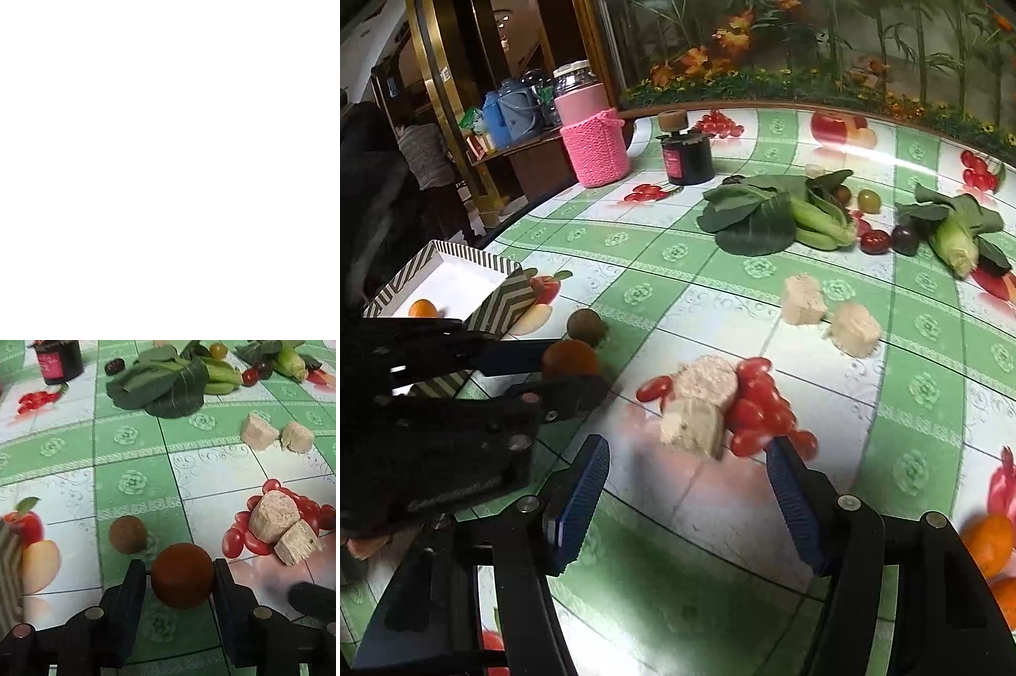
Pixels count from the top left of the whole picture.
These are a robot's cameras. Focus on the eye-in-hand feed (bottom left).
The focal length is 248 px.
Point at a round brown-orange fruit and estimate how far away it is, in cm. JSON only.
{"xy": [182, 578], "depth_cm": 10.0}
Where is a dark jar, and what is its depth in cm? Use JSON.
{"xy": [59, 357], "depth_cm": 23.2}
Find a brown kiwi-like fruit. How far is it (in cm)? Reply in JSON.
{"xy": [128, 534], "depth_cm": 13.4}
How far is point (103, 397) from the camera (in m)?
0.237
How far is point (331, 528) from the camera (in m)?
0.155
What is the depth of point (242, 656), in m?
0.065
